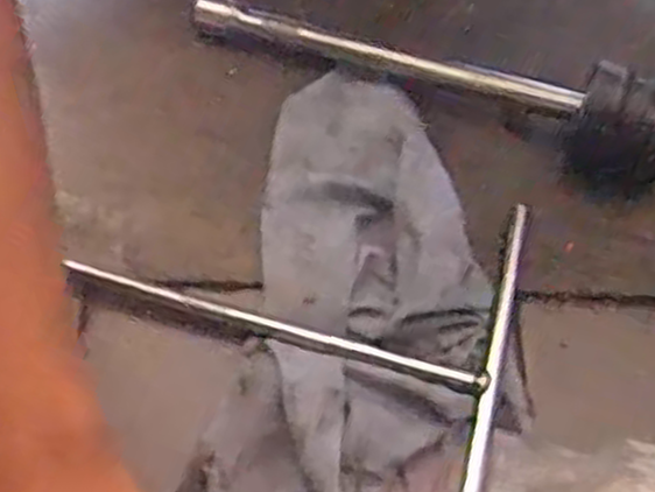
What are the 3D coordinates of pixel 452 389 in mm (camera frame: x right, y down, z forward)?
(54, 62, 411)

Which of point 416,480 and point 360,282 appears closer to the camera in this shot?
point 416,480

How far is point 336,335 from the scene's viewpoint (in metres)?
0.42

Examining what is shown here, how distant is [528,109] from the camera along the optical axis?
0.48 m

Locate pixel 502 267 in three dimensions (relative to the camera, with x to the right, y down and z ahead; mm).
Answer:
(80, 10, 434)

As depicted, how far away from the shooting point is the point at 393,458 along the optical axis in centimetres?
39.2

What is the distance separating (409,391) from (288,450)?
0.06 m

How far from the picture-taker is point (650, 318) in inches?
17.63

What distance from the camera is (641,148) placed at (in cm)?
47.0

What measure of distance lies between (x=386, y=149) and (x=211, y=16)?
0.14 m

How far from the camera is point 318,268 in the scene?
442mm

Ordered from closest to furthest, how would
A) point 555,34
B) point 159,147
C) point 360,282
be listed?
point 360,282
point 159,147
point 555,34

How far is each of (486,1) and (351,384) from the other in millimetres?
285

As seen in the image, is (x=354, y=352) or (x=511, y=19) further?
(x=511, y=19)

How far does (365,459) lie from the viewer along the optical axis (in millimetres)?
389

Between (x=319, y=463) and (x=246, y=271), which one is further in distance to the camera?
(x=246, y=271)

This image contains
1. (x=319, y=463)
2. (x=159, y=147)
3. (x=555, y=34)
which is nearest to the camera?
(x=319, y=463)

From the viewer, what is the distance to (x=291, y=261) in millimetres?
446

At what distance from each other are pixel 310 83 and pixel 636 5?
210 mm

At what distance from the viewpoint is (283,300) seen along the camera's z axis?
0.44m

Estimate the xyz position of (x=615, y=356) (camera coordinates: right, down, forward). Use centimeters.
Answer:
(13.1, 5.0, 43.4)

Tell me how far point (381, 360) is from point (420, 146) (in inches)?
4.41

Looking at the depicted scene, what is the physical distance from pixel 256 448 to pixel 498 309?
12.5cm
